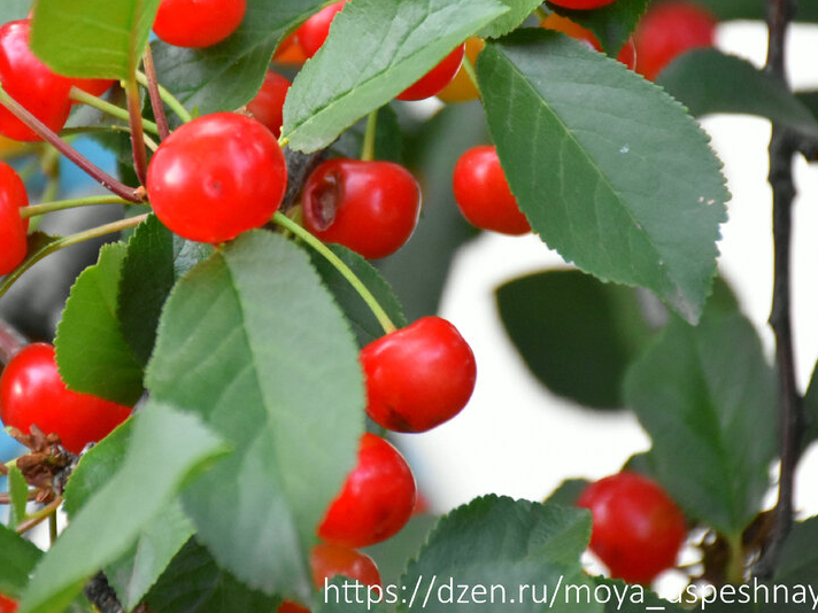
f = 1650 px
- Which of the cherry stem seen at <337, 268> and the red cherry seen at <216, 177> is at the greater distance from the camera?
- The cherry stem is further.
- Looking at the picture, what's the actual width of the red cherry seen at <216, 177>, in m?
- Maybe 0.018 m.
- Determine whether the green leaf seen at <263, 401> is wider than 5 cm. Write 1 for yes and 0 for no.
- 0
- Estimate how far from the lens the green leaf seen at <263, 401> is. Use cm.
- That's 19.5 cm.
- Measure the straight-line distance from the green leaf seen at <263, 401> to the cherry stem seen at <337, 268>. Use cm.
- Somewhere around 5.2 cm.
